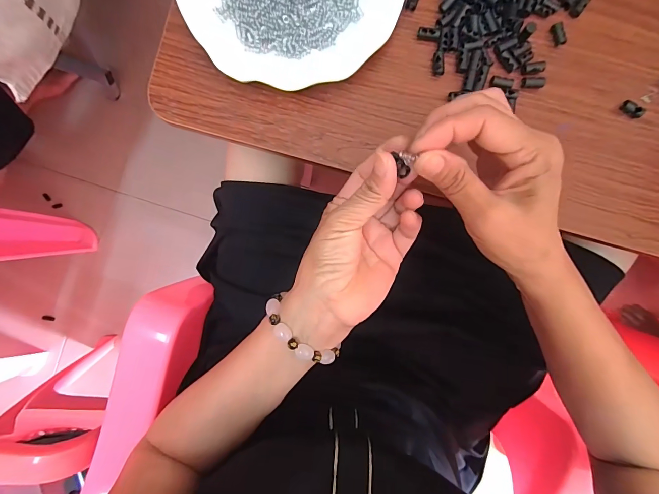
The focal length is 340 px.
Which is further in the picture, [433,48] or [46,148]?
[46,148]

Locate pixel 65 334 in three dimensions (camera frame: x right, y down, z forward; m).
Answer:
(-0.622, 0.205, 0.820)

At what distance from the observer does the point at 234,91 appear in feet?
0.998

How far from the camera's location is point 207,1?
0.285 m

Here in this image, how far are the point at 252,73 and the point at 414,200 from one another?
6.83 inches

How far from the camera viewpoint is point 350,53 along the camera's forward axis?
0.948ft

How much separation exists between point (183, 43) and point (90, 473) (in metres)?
0.423

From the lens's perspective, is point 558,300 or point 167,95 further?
point 167,95

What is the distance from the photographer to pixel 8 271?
866mm

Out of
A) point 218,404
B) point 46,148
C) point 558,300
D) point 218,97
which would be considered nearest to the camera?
point 558,300

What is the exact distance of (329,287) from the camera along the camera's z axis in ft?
0.757

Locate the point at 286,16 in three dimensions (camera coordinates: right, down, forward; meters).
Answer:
(-0.037, -0.199, 0.292)

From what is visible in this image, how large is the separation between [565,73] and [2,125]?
74.7 centimetres

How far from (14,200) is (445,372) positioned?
927 mm

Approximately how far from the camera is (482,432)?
1.430 ft

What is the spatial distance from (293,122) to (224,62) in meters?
0.072

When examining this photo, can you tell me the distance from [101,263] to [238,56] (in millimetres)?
721

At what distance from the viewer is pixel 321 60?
0.954 ft

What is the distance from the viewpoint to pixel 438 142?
0.673 feet

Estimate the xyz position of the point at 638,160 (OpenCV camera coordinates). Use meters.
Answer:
(0.283, -0.080, 0.311)

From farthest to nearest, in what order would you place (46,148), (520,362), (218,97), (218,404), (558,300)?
(46,148), (520,362), (218,97), (218,404), (558,300)

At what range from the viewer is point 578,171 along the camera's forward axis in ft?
1.021
